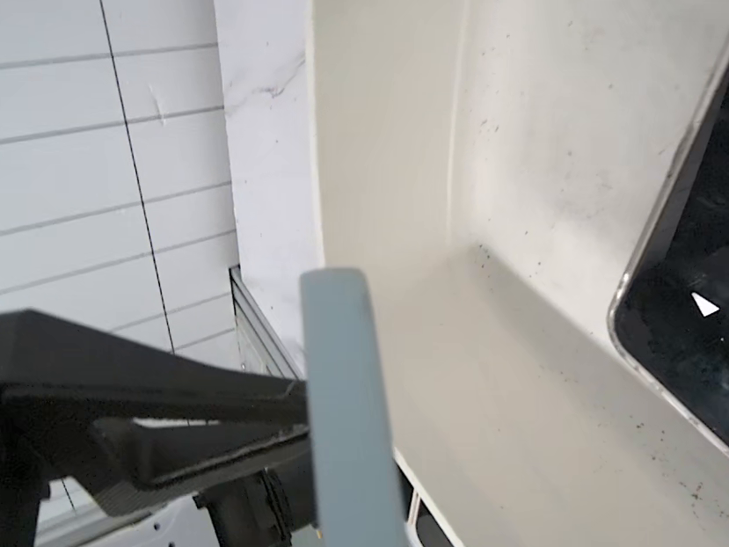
- Please report the distance between the lens and pixel (x=499, y=538).
[A] 3 centimetres
[B] 6 centimetres
[C] 22 centimetres
[D] 11 centimetres
- [C] 22 centimetres
- Checking: how far is pixel (x=164, y=222) from my camera right now?
[A] 70 centimetres
[B] 129 centimetres
- [A] 70 centimetres
- From this vantage point, how far off is pixel (x=535, y=125)?
[A] 25 centimetres
[B] 13 centimetres
- [A] 25 centimetres
- In the actual world, pixel (x=8, y=43) is how far from pixel (x=555, y=55)?
[A] 24 centimetres
[B] 51 centimetres
- [B] 51 centimetres
- checking depth order, pixel (x=257, y=417) or pixel (x=8, y=43) nearer the camera?
[A] pixel (x=8, y=43)
[B] pixel (x=257, y=417)
- [B] pixel (x=257, y=417)
